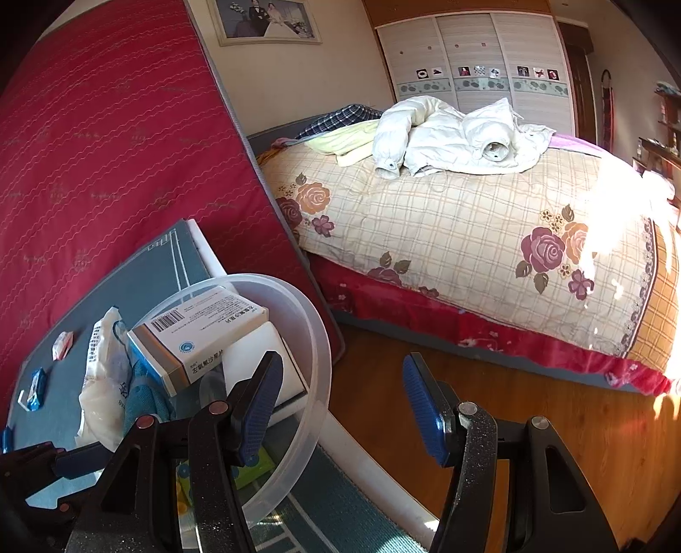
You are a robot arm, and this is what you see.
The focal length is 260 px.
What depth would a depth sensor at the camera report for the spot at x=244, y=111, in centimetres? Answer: Approximately 144.6 cm.
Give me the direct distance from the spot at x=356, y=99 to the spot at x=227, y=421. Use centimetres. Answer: Approximately 299.4 cm.
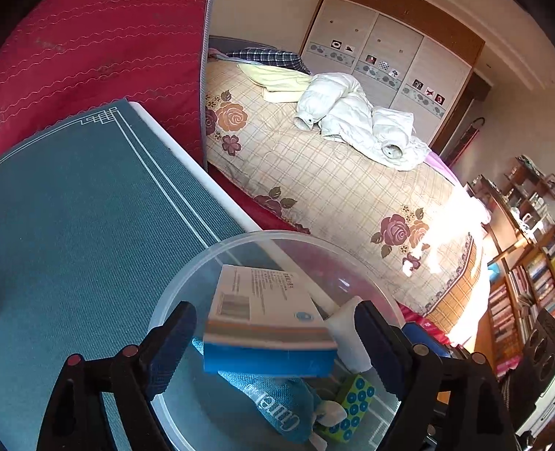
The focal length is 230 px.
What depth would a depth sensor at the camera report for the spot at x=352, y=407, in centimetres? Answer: Approximately 13.4 cm.
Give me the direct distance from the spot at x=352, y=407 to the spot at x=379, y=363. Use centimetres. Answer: Approximately 11.0 cm.
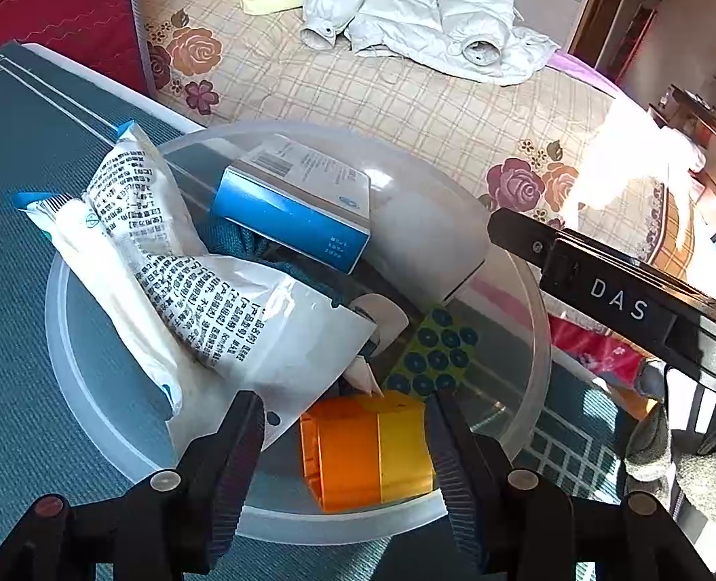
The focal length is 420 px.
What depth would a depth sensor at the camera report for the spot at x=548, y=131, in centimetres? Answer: Approximately 87.0 cm.
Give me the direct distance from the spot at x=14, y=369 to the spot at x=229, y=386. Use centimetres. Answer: Approximately 11.6 cm.
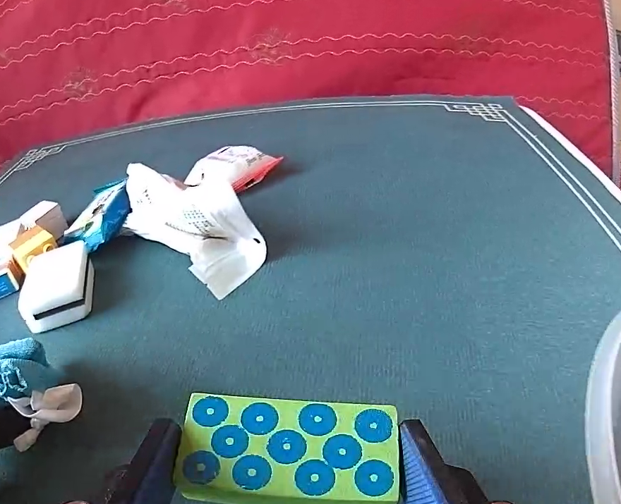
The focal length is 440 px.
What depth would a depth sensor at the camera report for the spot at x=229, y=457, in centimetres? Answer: Approximately 10.3 cm.
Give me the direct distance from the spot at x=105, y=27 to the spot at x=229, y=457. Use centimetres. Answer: Approximately 71.5 cm.
